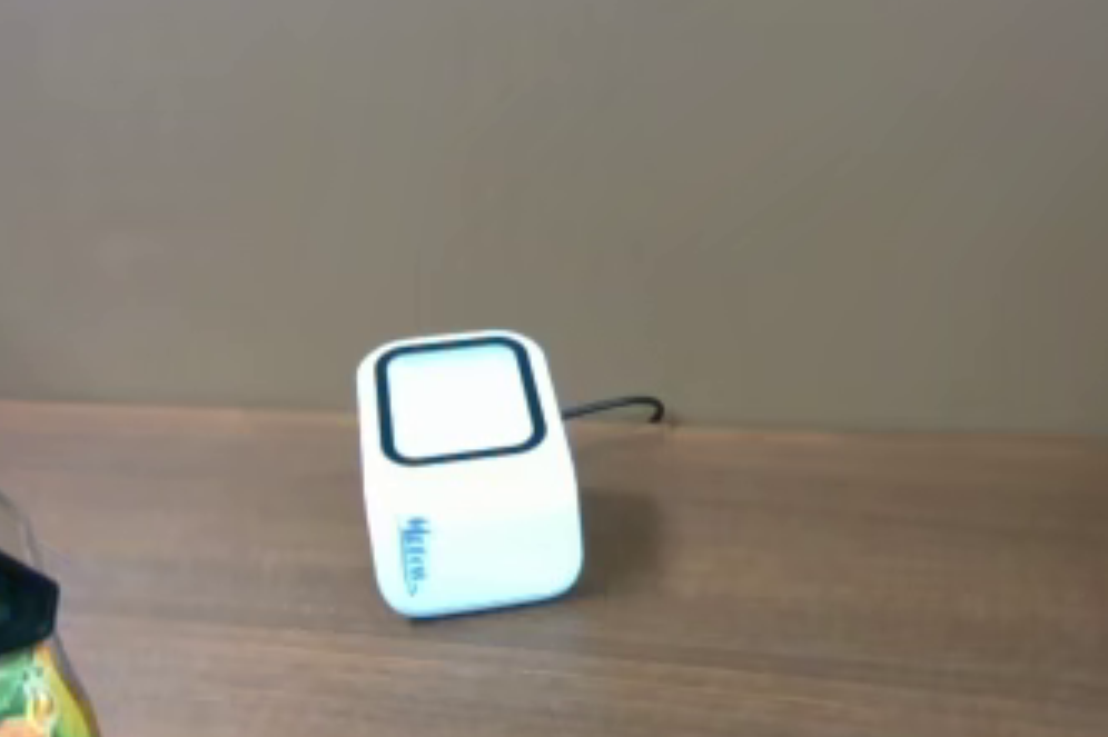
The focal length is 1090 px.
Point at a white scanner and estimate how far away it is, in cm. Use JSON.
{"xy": [468, 468], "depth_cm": 46.8}
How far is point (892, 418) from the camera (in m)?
0.636
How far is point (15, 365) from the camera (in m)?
0.724
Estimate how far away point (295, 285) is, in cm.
66.2
